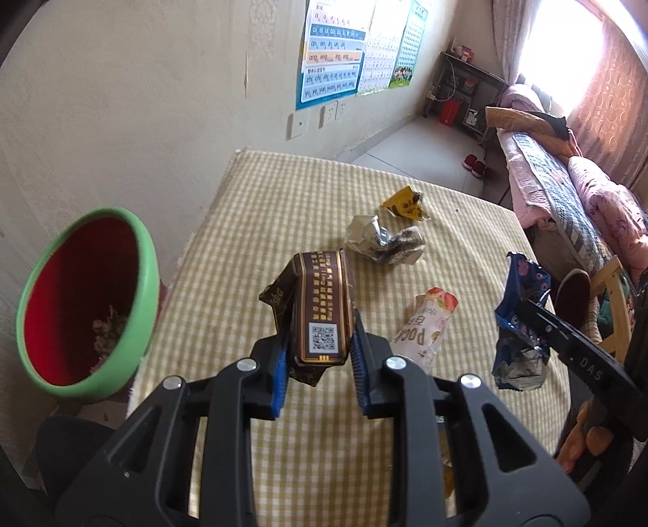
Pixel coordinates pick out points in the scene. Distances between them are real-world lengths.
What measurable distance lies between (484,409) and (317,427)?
159mm

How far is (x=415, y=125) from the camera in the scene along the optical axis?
1.826m

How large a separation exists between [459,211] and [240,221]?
341 millimetres

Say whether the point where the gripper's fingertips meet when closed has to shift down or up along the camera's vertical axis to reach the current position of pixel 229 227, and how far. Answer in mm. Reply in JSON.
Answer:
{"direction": "up", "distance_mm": 67}

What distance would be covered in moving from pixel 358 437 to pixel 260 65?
0.686 metres

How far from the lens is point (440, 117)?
2.023 meters

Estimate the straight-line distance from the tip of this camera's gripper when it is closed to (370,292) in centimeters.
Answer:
13.6

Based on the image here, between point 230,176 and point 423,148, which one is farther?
point 423,148

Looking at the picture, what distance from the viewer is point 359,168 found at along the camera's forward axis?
39.2 cm

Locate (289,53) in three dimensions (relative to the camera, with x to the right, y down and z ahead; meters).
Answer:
(-0.085, -0.522, 0.489)

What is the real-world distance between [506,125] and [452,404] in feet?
5.595

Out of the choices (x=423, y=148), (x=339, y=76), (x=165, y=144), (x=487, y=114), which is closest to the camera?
(x=165, y=144)

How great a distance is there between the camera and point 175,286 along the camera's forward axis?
0.226 meters

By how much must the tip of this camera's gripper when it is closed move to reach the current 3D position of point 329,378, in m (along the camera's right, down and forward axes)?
(0.007, 0.072, 0.066)

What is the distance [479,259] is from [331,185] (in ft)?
0.803

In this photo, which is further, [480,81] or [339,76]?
[480,81]

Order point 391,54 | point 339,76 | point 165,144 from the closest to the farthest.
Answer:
point 165,144 → point 339,76 → point 391,54

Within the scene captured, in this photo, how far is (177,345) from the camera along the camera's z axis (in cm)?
19.0

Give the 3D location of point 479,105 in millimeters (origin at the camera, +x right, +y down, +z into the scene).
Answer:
(1619, -1537, 1846)

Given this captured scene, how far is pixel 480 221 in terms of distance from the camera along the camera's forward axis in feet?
1.195

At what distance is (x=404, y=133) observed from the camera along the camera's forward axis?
5.396ft

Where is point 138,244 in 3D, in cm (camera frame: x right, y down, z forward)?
(-19.0, -1.0, 20.7)

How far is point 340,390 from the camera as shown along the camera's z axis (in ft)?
0.625

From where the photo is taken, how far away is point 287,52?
19.05 inches

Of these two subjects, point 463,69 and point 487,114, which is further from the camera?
point 463,69

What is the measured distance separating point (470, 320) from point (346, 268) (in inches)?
8.77

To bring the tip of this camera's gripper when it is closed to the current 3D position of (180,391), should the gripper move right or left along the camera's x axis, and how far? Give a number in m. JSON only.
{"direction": "left", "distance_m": 0.045}
